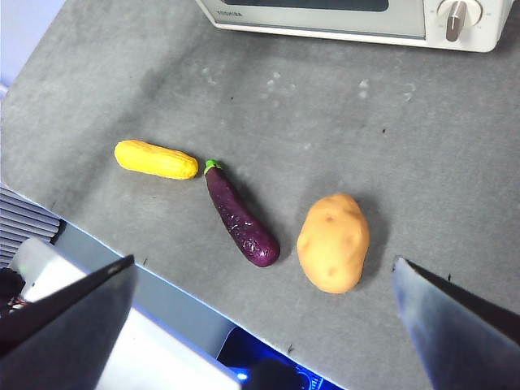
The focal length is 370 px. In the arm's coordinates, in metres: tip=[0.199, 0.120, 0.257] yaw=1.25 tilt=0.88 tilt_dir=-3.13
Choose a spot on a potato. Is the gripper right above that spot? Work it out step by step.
Potato: at (334, 242)
Where the gripper would land: (359, 330)
Gap right in the picture ≈ -0.007 m
Gap up in the picture ≈ 0.067 m
Picture right, in the arm's axes = (cos(yaw), sin(yaw)) = (cos(1.25), sin(1.25)) = (0.315, 0.949)
Picture up, in the arm's axes = (-sin(yaw), cos(yaw)) = (-0.949, 0.315)
Move = gap right × picture right + gap up × picture up = -0.007 × (0.315, 0.949) + 0.067 × (-0.949, 0.315) = (-0.066, 0.014) m
Goal = tip + move = (0.199, 0.120) + (-0.066, 0.014) = (0.133, 0.134) m
Distance to move = √((-0.066)² + 0.014²) = 0.067 m
Lined up (within 0.02 m)? 0.067 ≥ 0.02, so no
